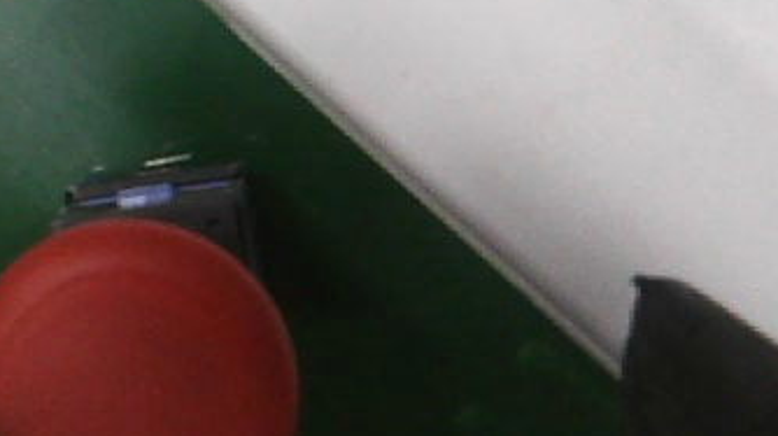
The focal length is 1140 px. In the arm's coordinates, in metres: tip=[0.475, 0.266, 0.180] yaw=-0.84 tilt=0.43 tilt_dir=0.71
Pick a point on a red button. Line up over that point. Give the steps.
Red button: at (126, 362)
Where the gripper would land: (258, 372)
Gap right in the image ≈ -0.014 m
Gap up in the image ≈ 0.001 m
Image right, in the arm's axes = (cos(yaw), sin(yaw)) = (cos(-0.84), sin(-0.84)) = (0.667, -0.745)
Image up, in the arm's axes = (-sin(yaw), cos(yaw)) = (0.745, 0.667)
Move = gap right * image right + gap up * image up = -0.014 * (0.667, -0.745) + 0.001 * (0.745, 0.667) = (-0.009, 0.011) m
Target = tip + move = (0.475, 0.266) + (-0.009, 0.011) = (0.466, 0.277) m
Distance to move = sqrt((-0.009)^2 + 0.011^2) = 0.014 m
Already lined up (within 0.02 m)? 0.014 < 0.02, so yes
